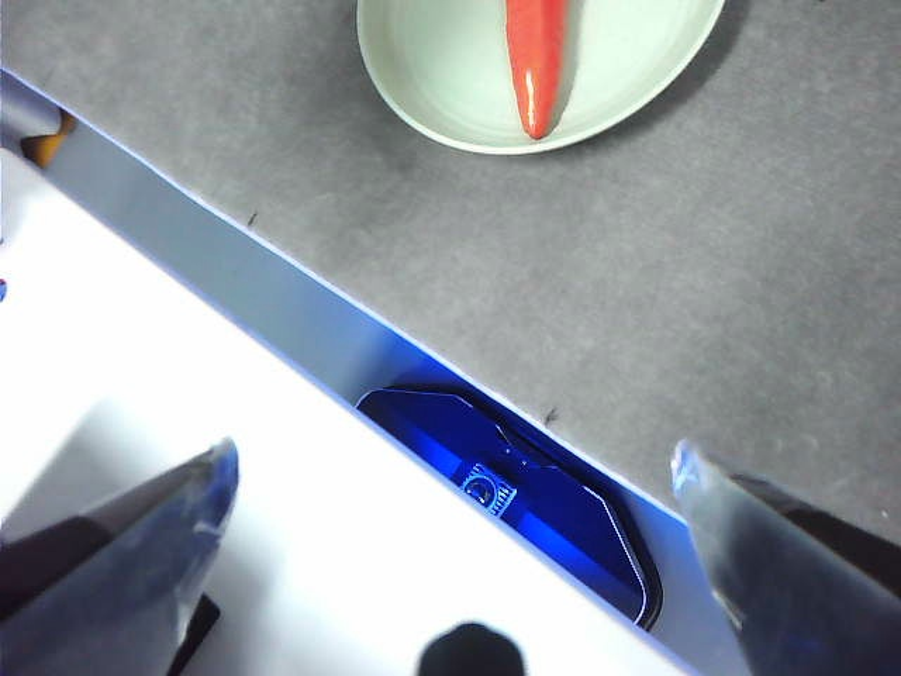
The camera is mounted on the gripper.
to reach the carrot the gripper should move how much each direction in its frame
No need to be exact. Reply in plain English.

To get to the carrot: 4 cm right, 10 cm up and 24 cm forward.

Test item: indicate whether the plate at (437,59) is located left or right of the gripper. Reply in plain English.

Left, as far as I can tell.

how far in front of the tool tip is the plate, along the approach
No need to be exact. Reply in plain English.

Roughly 29 cm.

